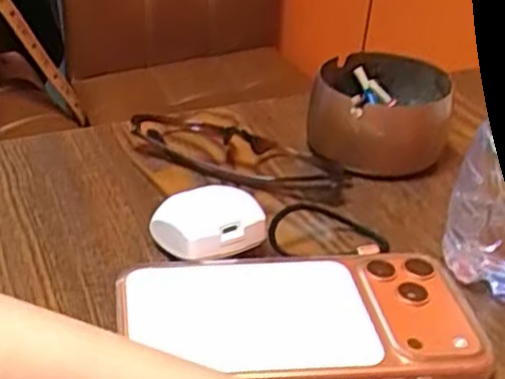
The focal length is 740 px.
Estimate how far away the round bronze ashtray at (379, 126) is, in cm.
48.2
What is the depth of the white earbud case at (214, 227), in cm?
39.8
